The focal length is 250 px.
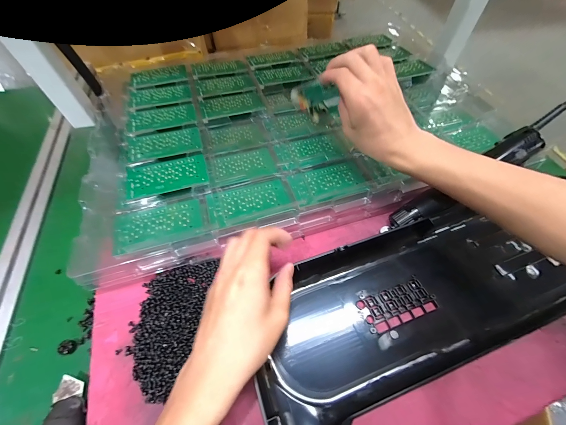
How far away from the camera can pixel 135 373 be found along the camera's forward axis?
0.255 meters

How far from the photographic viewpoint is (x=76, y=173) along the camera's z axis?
0.422 metres

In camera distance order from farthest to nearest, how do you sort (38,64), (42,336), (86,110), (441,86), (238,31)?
1. (238,31)
2. (441,86)
3. (86,110)
4. (38,64)
5. (42,336)

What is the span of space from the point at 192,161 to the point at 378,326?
32.2cm

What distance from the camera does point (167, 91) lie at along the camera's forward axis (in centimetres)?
46.9

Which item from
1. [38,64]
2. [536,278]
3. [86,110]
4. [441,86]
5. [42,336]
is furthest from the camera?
[441,86]

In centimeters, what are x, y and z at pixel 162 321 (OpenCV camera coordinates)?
(-12.7, 11.6, 26.8)

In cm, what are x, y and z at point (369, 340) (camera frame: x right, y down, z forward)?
(9.2, 13.5, 26.8)

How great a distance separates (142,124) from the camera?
1.356ft

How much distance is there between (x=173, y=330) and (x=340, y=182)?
275 millimetres

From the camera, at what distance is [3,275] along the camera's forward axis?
1.068 feet

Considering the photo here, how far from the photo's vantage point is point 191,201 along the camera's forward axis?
1.127ft

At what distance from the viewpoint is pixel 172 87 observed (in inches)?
18.76

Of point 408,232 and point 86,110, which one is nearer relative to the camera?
point 408,232

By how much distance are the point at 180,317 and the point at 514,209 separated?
34.3cm

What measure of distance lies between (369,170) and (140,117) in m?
0.380

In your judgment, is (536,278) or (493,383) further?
(536,278)

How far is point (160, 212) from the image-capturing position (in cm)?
33.3

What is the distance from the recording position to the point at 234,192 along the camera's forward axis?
0.351 metres

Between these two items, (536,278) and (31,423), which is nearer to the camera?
(31,423)

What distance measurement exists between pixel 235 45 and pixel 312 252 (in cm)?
136.6

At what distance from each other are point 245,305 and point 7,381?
10.97 inches

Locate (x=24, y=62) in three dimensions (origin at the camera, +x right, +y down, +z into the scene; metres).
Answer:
(-0.380, -0.220, 0.373)
